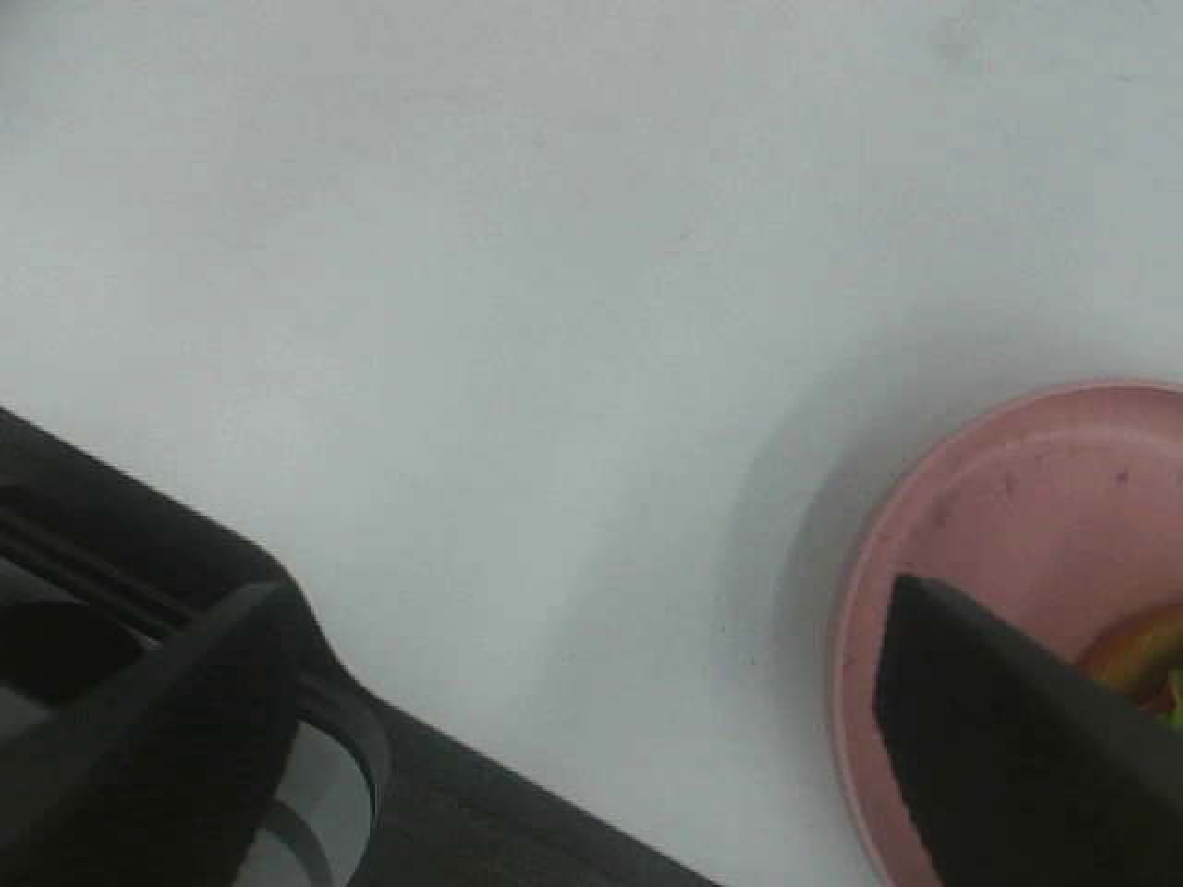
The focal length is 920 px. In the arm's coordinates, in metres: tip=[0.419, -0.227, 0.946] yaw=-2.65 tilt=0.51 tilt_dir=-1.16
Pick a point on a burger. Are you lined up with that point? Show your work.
Burger: pixel (1150, 662)
Spot straight below the gripper: (551, 579)
Offset right in the image ≈ 0.194 m
Offset up in the image ≈ -0.025 m
Image right, in the arm's axes = (cos(yaw), sin(yaw)) = (cos(-2.65), sin(-2.65)) = (-0.882, -0.472)
Image up, in the arm's axes = (-sin(yaw), cos(yaw)) = (0.472, -0.882)
Move = offset right · image right + offset up · image up = 0.194 · (-0.882, -0.472) + (-0.025) · (0.472, -0.882) = (-0.183, -0.070) m
Goal = tip + move = (0.419, -0.227) + (-0.183, -0.070) = (0.236, -0.297) m
Distance to move = √((-0.183)² + (-0.070)²) = 0.196 m
Lined up (within 0.02 m)? 0.196 ≥ 0.02, so no
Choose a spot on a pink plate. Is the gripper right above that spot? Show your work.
Pink plate: pixel (962, 557)
Spot straight below the gripper: (551, 579)
Offset right in the image ≈ 0.136 m
Offset up in the image ≈ 0.008 m
Image right, in the arm's axes = (cos(yaw), sin(yaw)) = (cos(-2.65), sin(-2.65)) = (-0.882, -0.472)
Image up, in the arm's axes = (-sin(yaw), cos(yaw)) = (0.472, -0.882)
Move = offset right · image right + offset up · image up = 0.136 · (-0.882, -0.472) + 0.008 · (0.472, -0.882) = (-0.116, -0.071) m
Goal = tip + move = (0.419, -0.227) + (-0.116, -0.071) = (0.303, -0.298) m
Distance to move = √((-0.116)² + (-0.071)²) = 0.136 m
Lined up (within 0.02 m)? 0.136 ≥ 0.02, so no
